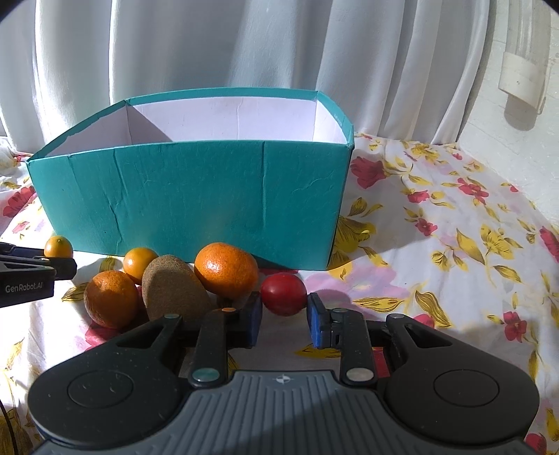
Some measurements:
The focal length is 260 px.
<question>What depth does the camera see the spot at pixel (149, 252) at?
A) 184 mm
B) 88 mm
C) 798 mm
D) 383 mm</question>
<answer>A</answer>
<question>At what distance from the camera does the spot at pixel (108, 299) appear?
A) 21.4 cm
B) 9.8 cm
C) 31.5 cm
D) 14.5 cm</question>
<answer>D</answer>
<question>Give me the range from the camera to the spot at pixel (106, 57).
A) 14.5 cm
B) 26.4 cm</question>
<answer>B</answer>
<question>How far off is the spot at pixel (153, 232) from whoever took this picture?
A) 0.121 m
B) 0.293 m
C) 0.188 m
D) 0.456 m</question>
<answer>C</answer>
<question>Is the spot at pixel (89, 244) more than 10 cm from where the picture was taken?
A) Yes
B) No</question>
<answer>A</answer>
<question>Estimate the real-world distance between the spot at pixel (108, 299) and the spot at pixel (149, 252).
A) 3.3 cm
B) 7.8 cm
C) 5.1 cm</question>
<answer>C</answer>
